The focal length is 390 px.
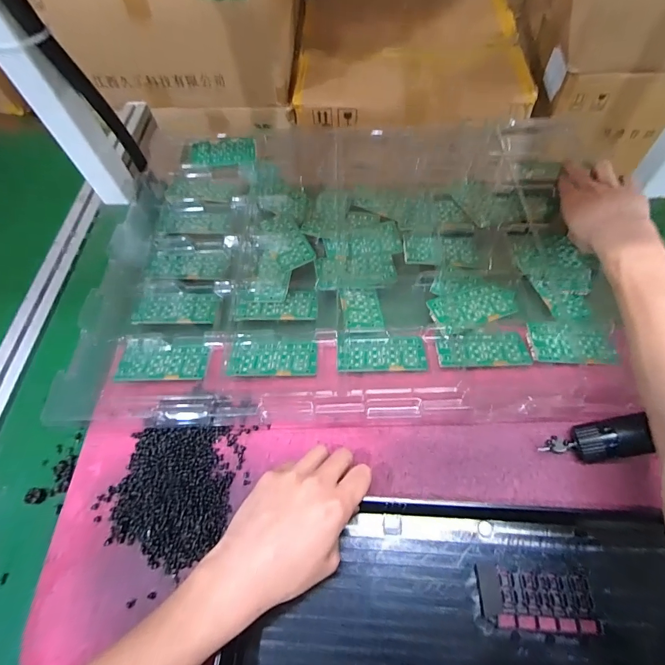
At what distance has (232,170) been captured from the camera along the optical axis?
1.848 feet

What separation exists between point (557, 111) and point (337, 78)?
0.52 m

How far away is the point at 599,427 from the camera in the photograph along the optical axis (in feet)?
1.11

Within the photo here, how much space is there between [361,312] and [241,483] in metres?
0.21

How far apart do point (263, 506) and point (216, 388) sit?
0.15m

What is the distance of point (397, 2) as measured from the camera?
3.464ft

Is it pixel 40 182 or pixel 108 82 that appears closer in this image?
pixel 40 182

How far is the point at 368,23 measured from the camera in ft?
3.36

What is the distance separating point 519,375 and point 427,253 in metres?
0.18

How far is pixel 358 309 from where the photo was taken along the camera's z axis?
0.44 meters

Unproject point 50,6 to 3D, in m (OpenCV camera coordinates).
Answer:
(-0.525, -0.611, 0.733)

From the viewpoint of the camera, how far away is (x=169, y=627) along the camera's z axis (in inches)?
10.25

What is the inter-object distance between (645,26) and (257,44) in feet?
2.49

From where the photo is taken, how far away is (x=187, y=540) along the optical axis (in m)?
0.35

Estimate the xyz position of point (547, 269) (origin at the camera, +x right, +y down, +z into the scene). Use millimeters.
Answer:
(253, -75, 443)

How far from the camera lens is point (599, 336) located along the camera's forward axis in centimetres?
40.6

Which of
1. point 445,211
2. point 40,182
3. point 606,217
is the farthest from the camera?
point 40,182

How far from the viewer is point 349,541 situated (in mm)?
335

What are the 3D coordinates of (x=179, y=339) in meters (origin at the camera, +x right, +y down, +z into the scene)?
(-0.169, 0.007, 0.437)

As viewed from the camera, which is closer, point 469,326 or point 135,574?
point 135,574

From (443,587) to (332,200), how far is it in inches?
17.56

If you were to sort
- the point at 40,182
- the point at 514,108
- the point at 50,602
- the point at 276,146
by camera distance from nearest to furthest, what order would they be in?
1. the point at 50,602
2. the point at 40,182
3. the point at 514,108
4. the point at 276,146
